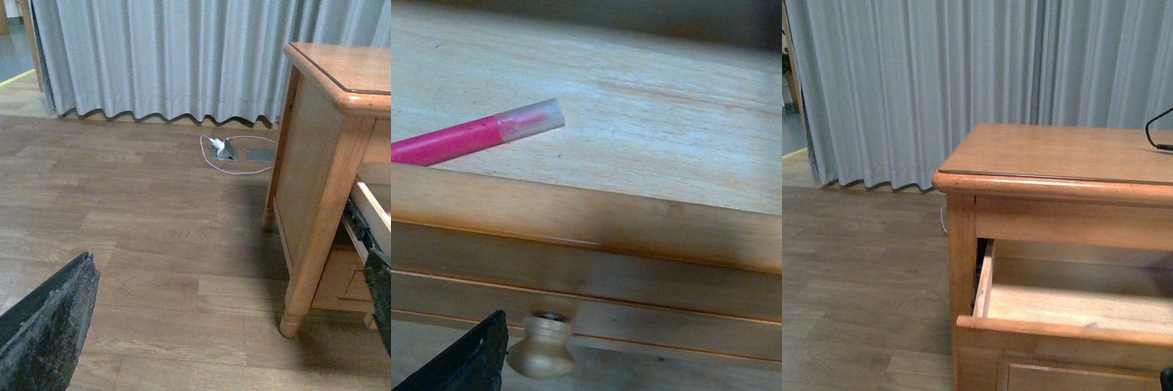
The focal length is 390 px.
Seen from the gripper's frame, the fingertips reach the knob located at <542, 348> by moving 3.4 centimeters to the left, 1.7 centimeters down and 0.6 centimeters forward.
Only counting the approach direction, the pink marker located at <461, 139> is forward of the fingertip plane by 11.1 centimeters.
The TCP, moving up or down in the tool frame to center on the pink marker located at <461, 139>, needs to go 1.3 centimeters up.
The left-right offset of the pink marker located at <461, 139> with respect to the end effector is 9.1 centimeters to the left.
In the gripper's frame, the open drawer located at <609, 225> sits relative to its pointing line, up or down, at 3.4 centimeters up.
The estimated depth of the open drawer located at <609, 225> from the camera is 7.4 centimeters.
